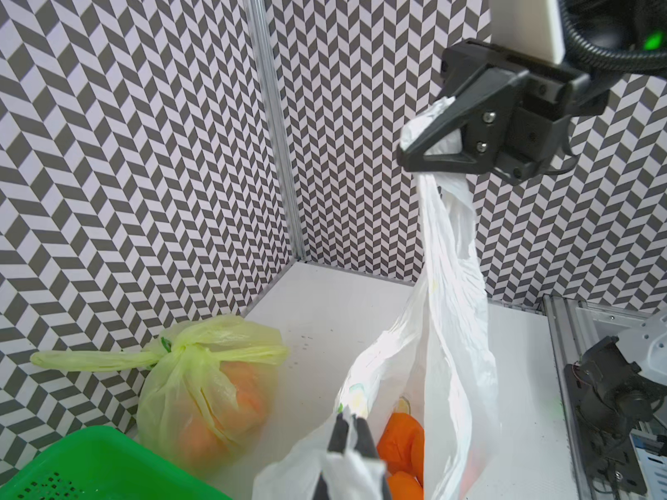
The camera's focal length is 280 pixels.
Query: Please estimate how far the spot at pixel (198, 196) lies from the spot at pixel (263, 176). Report lengths in centimetres. No need to be exact. Leave out the unit.
Result: 21
Query: Please estimate how far the spot at pixel (362, 182) lies from the spot at pixel (143, 254). Report lengths in centimetres. No need to be exact. Leave out the unit.
Result: 50
Query: Please estimate how far the spot at pixel (269, 117) lies from the spot at pixel (555, 453). Report lengths in centimetres. No need to be exact. Leave out the unit.
Result: 85
Query: is the spot at pixel (198, 196) behind the spot at pixel (555, 453) depth-wise
Answer yes or no.
Result: Yes
Query: is the camera less than 43 centimeters away from the spot at pixel (263, 176)
Answer yes or no.
Result: No
Query: Looking at this photo, what's the depth of the spot at pixel (362, 182) (centimetres)? No need to be exact. Leave out the unit.
Result: 72
